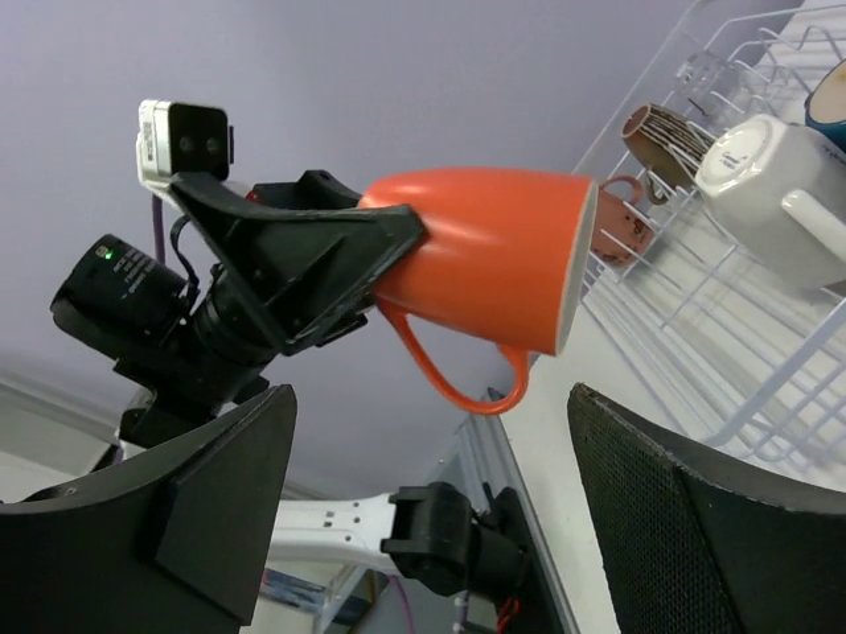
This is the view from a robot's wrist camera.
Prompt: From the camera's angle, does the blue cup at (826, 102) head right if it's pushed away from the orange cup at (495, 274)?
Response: yes

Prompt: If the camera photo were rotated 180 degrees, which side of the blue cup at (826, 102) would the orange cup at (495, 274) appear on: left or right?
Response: right

